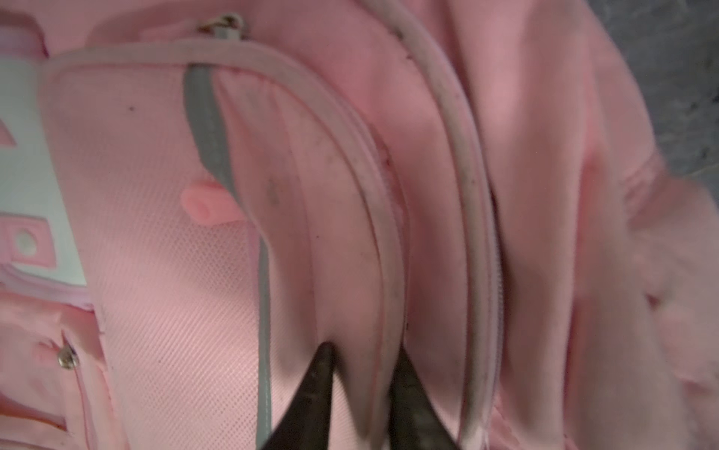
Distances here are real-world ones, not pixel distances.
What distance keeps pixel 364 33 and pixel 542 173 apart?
59mm

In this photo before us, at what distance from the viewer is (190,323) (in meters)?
0.10

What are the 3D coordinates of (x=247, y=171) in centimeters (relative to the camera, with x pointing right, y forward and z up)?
(-3.5, 7.9, 1.3)

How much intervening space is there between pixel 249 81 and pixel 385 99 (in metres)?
0.04

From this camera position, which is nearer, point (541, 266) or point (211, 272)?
point (541, 266)

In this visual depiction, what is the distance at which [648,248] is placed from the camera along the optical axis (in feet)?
0.22

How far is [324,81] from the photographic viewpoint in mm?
68

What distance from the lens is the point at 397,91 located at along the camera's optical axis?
0.07 meters

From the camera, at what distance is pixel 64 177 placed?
0.324 ft

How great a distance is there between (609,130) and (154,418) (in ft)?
0.65

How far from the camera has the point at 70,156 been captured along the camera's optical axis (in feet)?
0.31

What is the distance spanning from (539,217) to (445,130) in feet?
0.12

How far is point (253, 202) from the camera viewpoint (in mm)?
81

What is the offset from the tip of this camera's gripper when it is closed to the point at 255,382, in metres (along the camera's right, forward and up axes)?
(-0.040, 0.004, -0.011)

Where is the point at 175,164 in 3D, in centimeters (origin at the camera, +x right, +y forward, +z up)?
(-6.2, 8.5, 1.6)

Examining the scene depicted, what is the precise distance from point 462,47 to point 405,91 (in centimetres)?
1.8

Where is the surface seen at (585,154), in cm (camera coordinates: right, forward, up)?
(6.0, 6.6, 1.5)

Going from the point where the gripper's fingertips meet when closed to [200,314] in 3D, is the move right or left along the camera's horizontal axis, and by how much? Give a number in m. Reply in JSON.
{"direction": "left", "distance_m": 0.062}

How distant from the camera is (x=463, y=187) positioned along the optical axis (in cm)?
6.9

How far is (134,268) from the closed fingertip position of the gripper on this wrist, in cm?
9.5

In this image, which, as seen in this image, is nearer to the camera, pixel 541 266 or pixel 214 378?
pixel 541 266

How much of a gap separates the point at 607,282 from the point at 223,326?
128mm

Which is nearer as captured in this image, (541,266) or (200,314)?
(541,266)

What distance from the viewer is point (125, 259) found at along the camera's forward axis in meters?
0.10

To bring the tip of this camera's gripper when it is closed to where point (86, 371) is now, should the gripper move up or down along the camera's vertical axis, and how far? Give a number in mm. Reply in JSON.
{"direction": "down", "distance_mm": 31}
